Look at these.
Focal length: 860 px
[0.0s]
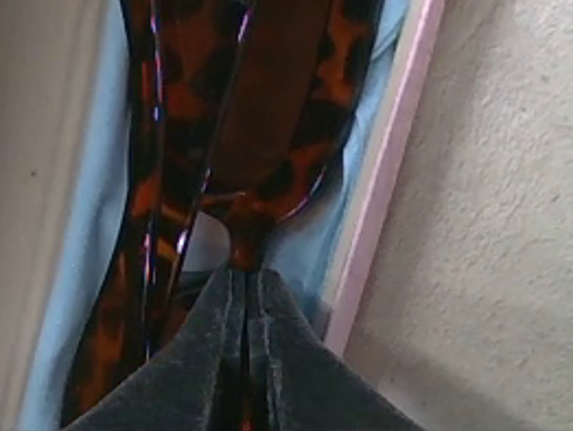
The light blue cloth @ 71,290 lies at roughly 15.4 cm from the camera.
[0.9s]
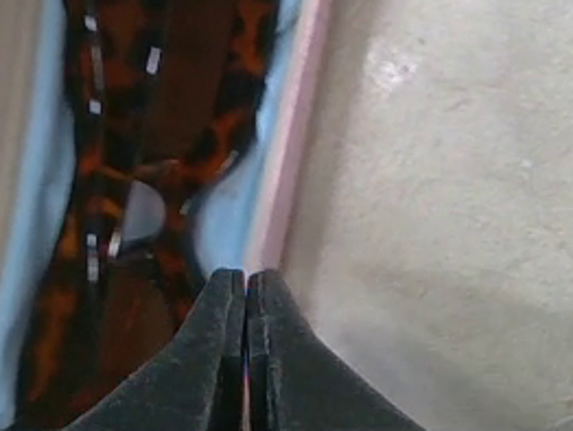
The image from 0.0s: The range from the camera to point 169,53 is 14.3 cm.
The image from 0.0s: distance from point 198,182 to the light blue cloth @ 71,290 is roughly 3.2 cm
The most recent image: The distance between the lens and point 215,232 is 16.6 cm.
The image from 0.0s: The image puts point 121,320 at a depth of 14.9 cm.
